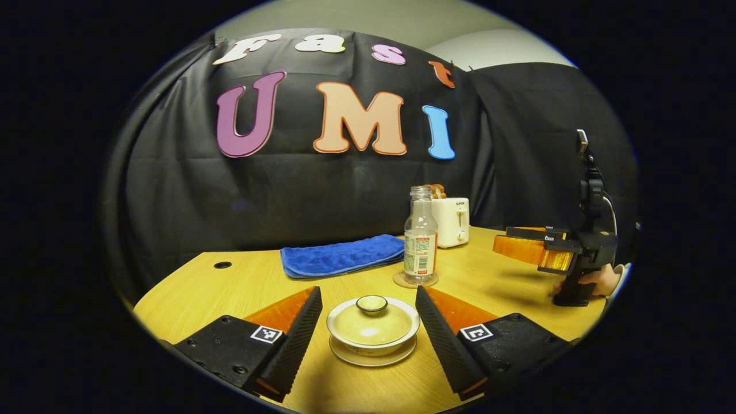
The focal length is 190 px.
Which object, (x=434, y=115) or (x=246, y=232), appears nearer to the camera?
(x=246, y=232)

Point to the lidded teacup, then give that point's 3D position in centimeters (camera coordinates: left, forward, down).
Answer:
(372, 325), at (-0.5, 12.7, 10.9)

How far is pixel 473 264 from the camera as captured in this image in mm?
360

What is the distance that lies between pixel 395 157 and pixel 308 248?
1.497 feet

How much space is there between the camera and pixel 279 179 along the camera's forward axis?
1.668 feet

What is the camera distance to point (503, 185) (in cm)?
79.0

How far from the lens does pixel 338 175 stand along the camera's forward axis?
576mm

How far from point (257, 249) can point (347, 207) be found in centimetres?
34.3

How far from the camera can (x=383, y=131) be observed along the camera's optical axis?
59.8cm

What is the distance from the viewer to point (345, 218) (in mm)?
606

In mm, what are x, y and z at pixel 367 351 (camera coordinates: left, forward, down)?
(-1, 111, 132)

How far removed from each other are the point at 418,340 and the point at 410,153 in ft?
2.182

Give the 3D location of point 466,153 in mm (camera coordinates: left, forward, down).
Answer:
(-501, 780, -324)

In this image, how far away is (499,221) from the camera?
81.5 centimetres

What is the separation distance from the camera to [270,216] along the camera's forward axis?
0.517m

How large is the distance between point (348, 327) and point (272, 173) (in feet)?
1.703

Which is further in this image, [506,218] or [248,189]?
[506,218]

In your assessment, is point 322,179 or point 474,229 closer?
point 322,179
